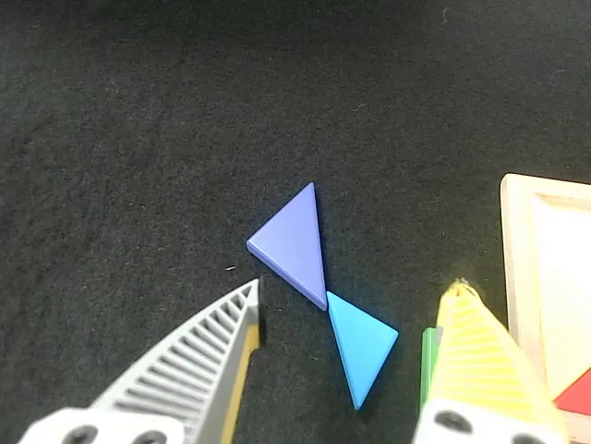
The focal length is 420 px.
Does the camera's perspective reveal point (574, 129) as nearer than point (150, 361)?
No

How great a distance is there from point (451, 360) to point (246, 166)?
153mm

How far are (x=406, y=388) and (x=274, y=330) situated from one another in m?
0.058

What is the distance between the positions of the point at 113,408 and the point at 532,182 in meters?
0.206

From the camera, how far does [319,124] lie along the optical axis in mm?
242

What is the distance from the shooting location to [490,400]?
0.279ft

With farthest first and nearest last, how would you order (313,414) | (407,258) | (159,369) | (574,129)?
(574,129) → (407,258) → (313,414) → (159,369)

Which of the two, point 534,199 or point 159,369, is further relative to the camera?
point 534,199

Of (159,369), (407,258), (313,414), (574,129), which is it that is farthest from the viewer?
(574,129)

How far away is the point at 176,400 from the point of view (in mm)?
84

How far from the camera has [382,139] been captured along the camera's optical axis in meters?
0.235

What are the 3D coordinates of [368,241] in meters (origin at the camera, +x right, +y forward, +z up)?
(0.040, 0.203, -0.012)

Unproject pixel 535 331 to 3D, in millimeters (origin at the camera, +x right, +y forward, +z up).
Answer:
(103, 173, -47)

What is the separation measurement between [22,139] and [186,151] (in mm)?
96

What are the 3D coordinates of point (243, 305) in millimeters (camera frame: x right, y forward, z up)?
(-12, 115, -24)

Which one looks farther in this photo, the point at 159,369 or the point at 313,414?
the point at 313,414

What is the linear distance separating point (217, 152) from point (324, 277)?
0.304 feet

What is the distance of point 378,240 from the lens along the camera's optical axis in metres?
0.203

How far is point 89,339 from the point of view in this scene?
0.182 m

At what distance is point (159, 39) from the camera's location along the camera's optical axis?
285 millimetres

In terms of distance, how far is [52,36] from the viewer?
0.943 ft

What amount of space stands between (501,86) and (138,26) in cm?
24.1

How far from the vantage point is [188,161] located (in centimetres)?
22.9
